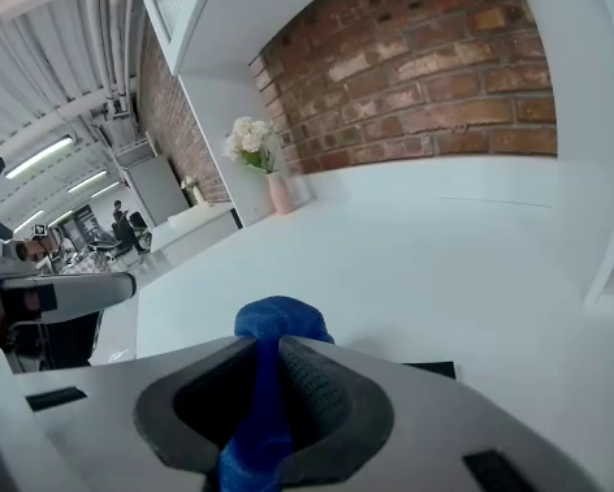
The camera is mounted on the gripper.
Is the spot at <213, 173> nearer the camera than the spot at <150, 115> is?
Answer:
Yes.
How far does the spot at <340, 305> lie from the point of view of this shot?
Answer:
0.7 ft.
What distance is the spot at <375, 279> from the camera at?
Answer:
0.8 ft.
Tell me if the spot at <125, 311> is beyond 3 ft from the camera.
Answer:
Yes.
